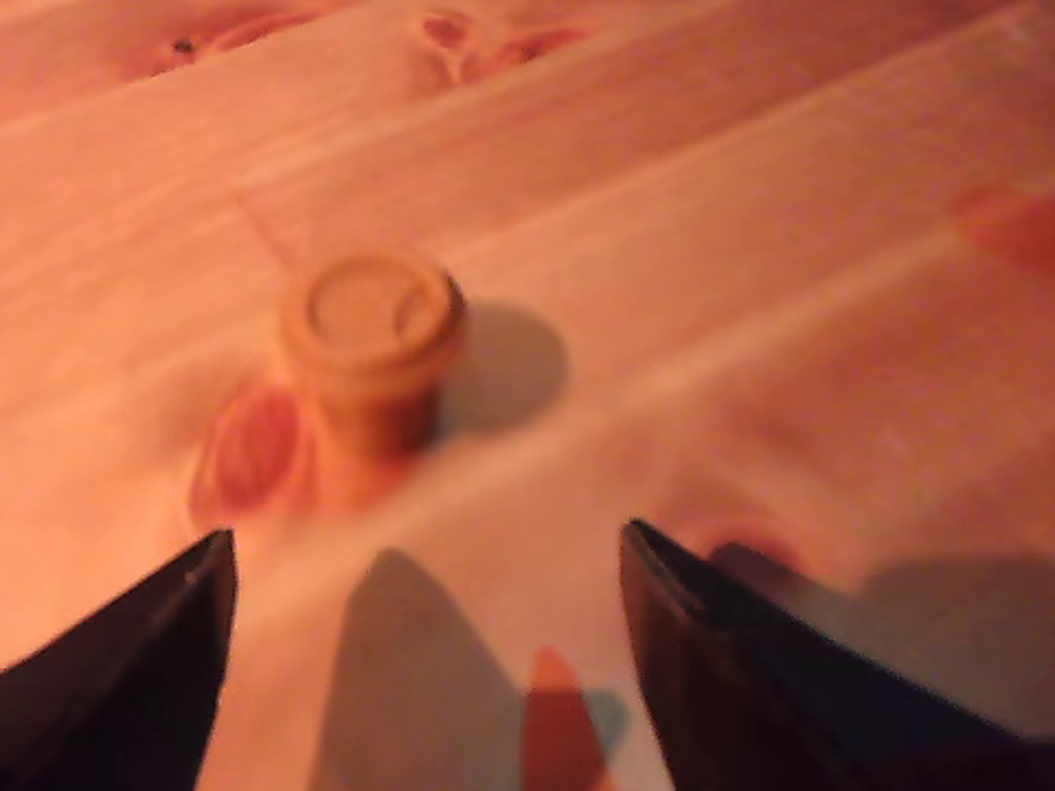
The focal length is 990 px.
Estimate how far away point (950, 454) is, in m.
0.17
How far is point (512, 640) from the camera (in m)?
0.15
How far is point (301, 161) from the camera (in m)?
0.23
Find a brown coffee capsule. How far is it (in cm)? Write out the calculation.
Pixel: (373, 318)
Endpoints: (283, 316), (447, 373)
Apparent size = √((447 − 283)² + (373 − 316)²) = 174 px
Physical size ≈ 2.8 cm
Depth = focal length × physical size ÷ apparent size = 990 × 2.8 ÷ 174 = 15.9 cm
